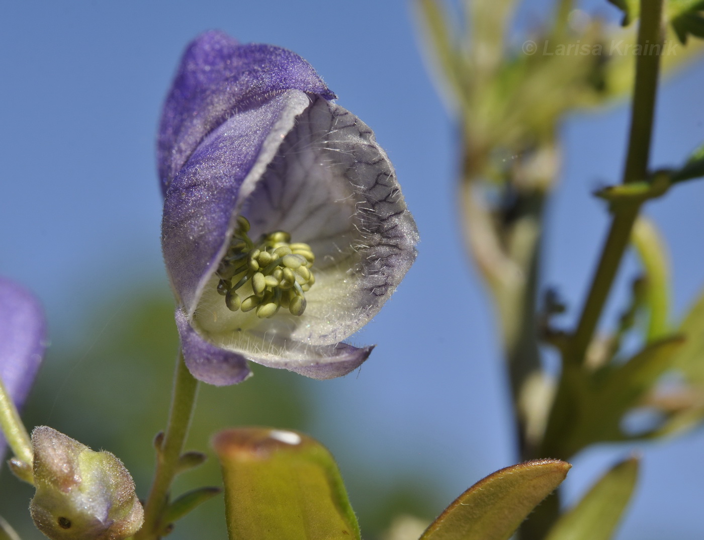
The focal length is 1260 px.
Check whether the surface at (509, 220) lies at a greater depth than the green leaf near (653, 276). Return a boolean.
Answer:
true
distance camera the out-of-focus green leaf near (607, 398)
Answer in m.
Answer:
0.127 meters
What's the camera's distance to the surface at (280, 171)? Answer in m.
Answer:
0.116 meters
How far does the camera sit from the surface at (369, 196)? Answer in m.
Answer:
0.110 meters
Give the depth of the surface at (640, 304) relative to the camera. Answer in m.
Answer:
0.143 meters
If I drew a straight line from the out-of-focus green leaf near (607, 398) to the green leaf near (653, 276), how long would it be? Answer in m.
Answer:
0.023 meters
